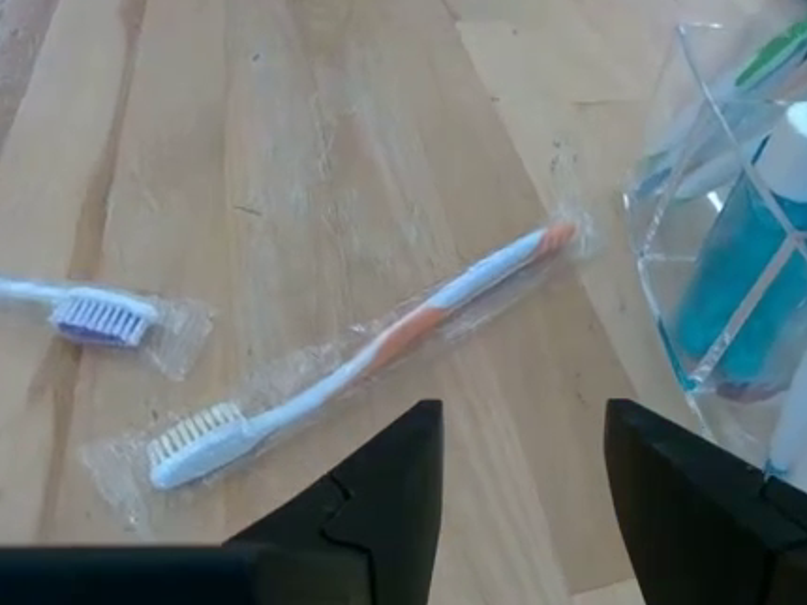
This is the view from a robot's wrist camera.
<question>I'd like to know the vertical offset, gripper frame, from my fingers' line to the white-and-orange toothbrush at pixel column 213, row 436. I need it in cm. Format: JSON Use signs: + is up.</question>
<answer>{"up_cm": -3.9}</answer>
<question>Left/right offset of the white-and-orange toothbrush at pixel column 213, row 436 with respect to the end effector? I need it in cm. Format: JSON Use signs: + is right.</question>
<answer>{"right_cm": -8.5}</answer>
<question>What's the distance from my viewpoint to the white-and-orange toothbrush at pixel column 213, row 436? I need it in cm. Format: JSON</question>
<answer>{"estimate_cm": 17.9}</answer>
